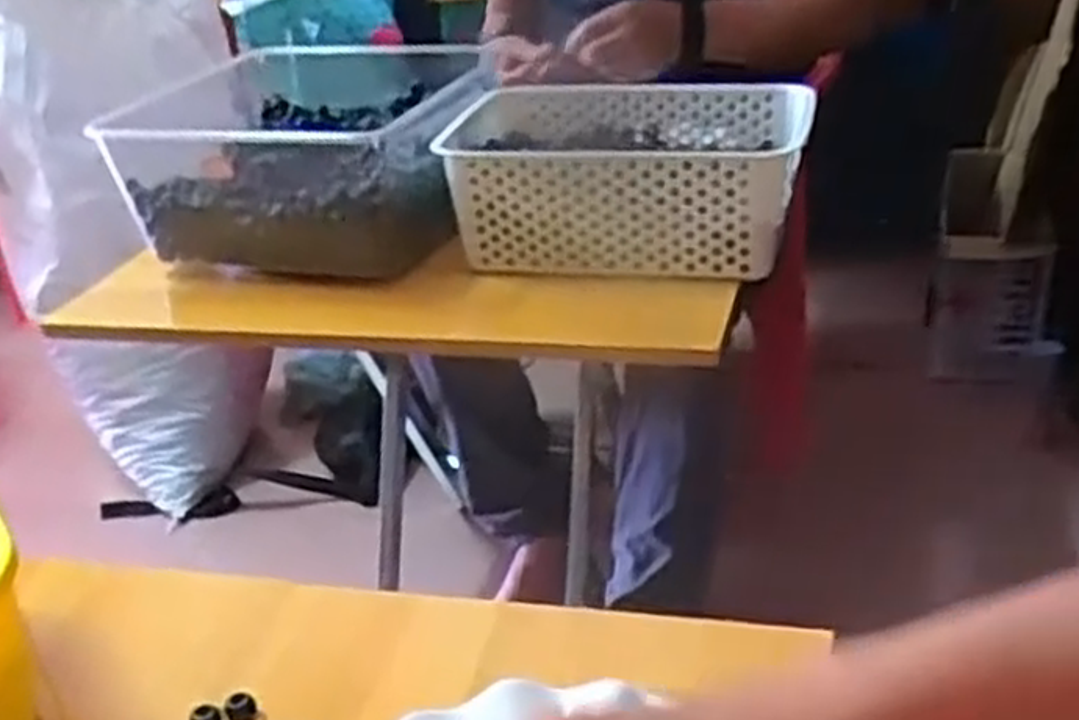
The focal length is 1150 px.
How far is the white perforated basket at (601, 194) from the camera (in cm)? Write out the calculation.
Endpoints: (432, 147), (806, 147)
Actual size ≈ 34.0 cm
Size in pixels = 806 - 432 = 374 px
Distance = focal length · actual size / size in pixels = 1150 · 34.0 / 374 = 104.5 cm
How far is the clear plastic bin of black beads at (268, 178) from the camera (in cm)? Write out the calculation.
Endpoints: (88, 127), (448, 127)
Actual size ≈ 35.8 cm
Size in pixels = 448 - 88 = 360 px
Distance = focal length · actual size / size in pixels = 1150 · 35.8 / 360 = 114.4 cm
